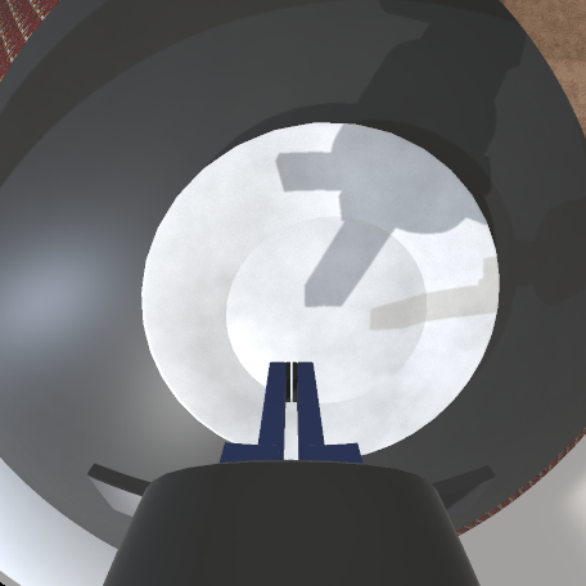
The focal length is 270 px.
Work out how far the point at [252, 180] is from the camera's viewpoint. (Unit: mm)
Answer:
133
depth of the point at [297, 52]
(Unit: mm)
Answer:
120
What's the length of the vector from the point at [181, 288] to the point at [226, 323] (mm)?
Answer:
38
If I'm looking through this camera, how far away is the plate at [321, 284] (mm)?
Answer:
165
